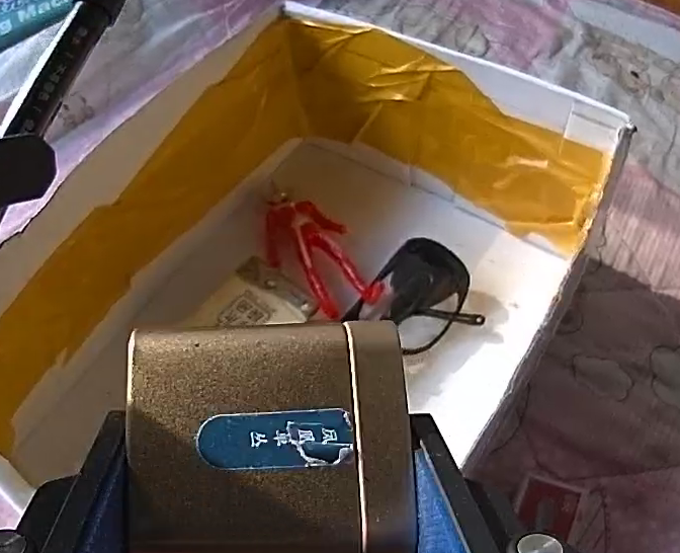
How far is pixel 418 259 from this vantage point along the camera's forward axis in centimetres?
35.8

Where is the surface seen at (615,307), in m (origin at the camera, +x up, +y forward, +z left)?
(-0.020, 0.368, -0.175)

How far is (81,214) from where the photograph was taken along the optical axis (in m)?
0.305

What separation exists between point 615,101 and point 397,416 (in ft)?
1.524

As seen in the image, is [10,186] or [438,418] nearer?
[10,186]

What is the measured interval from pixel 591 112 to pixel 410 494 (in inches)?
10.23

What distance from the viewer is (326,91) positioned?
40.6 cm

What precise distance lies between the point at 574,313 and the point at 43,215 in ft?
1.009

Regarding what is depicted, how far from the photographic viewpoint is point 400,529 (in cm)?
10.3

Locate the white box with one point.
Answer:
(589, 198)

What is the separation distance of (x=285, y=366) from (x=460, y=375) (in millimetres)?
247

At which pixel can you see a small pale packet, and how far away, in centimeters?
(248, 309), 34.6 centimeters

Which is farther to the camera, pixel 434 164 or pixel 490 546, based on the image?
pixel 434 164

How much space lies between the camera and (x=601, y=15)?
1.802 feet

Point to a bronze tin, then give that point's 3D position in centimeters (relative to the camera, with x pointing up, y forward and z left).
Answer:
[268, 446], at (-3.0, 10.9, 1.2)

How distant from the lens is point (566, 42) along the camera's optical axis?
0.534 metres

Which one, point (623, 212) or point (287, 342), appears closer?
point (287, 342)

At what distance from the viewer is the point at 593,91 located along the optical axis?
1.597 ft

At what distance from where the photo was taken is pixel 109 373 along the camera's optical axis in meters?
0.351

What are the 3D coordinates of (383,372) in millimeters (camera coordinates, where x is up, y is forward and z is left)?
(-18, 117, -8)
